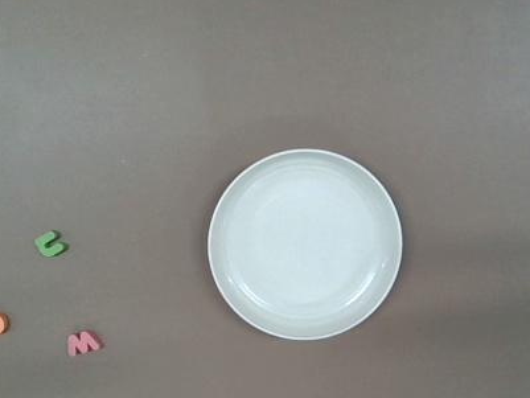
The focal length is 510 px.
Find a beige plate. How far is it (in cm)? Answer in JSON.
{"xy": [305, 245], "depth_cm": 53.9}
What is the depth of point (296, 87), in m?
0.51
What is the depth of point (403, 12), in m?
0.49
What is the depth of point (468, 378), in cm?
58.0
